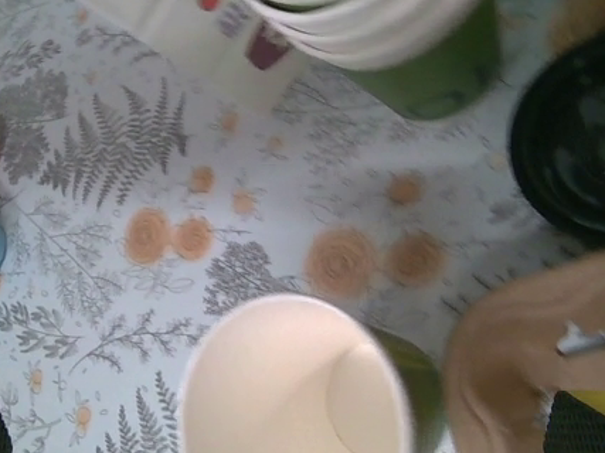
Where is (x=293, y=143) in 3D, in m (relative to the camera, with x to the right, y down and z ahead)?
(-0.006, -0.051, 0.338)

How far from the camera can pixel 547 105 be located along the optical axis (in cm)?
24.8

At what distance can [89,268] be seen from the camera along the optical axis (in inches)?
15.75

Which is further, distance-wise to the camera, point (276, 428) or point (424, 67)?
point (276, 428)

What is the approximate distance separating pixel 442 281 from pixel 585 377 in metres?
0.07

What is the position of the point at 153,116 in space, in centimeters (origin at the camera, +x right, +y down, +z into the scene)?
(-11.0, -8.1, 40.0)

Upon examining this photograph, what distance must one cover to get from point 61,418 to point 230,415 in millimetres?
223

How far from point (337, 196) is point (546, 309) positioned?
0.13m

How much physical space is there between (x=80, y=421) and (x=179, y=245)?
14.1 centimetres

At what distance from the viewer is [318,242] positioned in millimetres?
318

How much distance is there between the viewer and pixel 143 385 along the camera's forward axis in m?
0.35

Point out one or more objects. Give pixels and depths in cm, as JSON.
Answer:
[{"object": "brown cardboard sleeve", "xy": [530, 365], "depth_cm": 25.0}]

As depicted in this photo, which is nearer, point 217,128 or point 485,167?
point 485,167

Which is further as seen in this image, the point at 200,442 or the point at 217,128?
the point at 217,128

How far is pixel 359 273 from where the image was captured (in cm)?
30.2

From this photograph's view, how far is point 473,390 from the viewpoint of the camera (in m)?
0.23

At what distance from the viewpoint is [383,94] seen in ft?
0.82

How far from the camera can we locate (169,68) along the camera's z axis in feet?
1.32
